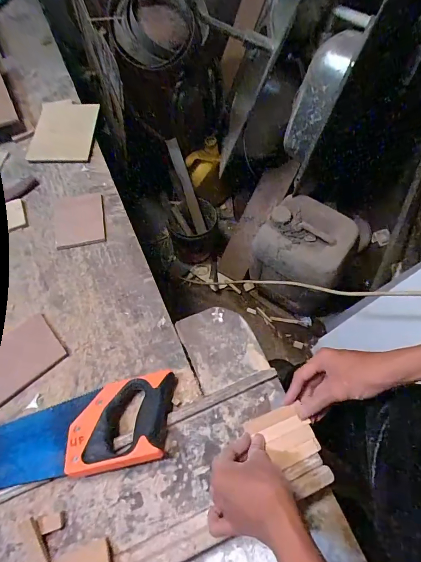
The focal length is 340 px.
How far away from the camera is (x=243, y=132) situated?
4.282ft

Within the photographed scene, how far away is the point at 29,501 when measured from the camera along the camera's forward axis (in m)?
0.44

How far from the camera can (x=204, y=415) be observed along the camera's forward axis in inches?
18.94

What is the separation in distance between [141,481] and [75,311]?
0.28 metres

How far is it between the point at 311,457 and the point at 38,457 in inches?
14.03

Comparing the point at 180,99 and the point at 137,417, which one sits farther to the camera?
the point at 180,99

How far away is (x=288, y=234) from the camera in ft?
3.45

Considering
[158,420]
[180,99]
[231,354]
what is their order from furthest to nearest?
[180,99] > [231,354] > [158,420]

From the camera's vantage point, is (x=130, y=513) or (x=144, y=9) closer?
(x=130, y=513)

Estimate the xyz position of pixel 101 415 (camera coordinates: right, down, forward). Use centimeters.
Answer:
(-14.7, 18.2, 46.5)

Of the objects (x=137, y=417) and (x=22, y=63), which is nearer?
(x=137, y=417)

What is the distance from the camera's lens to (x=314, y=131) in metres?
1.01

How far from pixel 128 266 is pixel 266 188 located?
0.92 meters

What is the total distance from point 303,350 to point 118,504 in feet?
3.06

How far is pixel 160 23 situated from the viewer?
1.06 meters

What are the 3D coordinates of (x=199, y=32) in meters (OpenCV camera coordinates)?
(-0.034, -0.789, 1.094)

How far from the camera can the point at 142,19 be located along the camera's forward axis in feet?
3.53

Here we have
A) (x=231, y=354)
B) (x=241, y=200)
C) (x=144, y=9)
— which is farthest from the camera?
(x=241, y=200)

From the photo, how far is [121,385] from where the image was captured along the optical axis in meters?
0.49

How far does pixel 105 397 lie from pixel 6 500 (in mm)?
166

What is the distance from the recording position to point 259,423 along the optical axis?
1.555 ft

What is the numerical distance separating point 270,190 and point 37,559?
1260mm

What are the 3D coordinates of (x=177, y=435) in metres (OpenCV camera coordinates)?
(-0.045, 0.211, 0.472)
